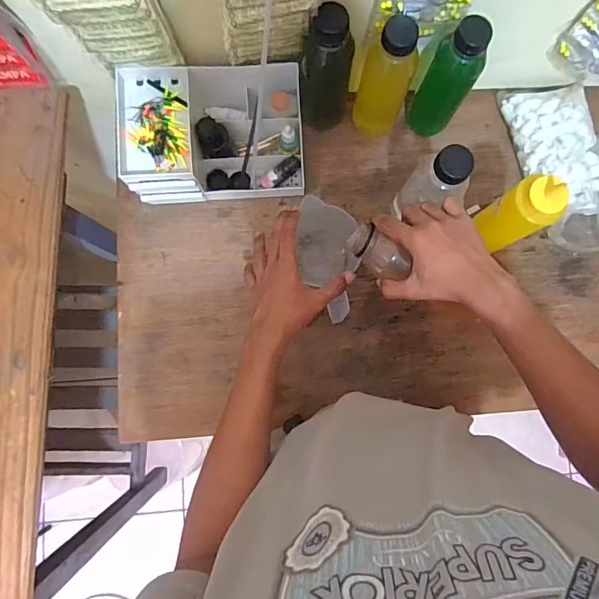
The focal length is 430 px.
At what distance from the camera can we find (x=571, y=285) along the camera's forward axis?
0.619 m

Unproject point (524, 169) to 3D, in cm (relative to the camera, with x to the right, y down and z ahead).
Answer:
(33.8, -19.5, 62.4)

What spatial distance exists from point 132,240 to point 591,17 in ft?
2.123

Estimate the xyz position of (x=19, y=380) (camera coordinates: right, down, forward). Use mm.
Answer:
(-324, 94, 527)

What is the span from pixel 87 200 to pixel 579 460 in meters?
0.891

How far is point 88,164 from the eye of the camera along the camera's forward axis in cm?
84.7

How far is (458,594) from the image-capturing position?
0.647 ft

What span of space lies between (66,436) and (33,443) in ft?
1.459

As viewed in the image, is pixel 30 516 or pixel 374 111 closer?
pixel 30 516

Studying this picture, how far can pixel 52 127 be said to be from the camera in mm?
552

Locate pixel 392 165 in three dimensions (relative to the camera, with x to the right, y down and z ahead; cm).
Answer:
(14.1, -20.2, 64.0)

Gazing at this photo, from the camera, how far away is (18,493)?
512mm

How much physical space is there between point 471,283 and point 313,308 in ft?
0.568

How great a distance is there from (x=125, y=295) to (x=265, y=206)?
231mm

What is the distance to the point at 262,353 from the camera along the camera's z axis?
1.513ft

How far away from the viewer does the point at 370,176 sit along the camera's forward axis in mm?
638

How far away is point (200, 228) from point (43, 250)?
19.4cm

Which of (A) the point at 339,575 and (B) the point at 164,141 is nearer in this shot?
(A) the point at 339,575

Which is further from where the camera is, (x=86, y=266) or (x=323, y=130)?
(x=86, y=266)

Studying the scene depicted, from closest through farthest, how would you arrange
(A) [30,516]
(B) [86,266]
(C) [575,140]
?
(A) [30,516] < (C) [575,140] < (B) [86,266]

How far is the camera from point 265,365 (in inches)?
18.01

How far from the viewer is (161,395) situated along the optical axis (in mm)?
612

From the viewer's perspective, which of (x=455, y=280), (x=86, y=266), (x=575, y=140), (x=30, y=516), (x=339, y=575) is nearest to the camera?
(x=339, y=575)
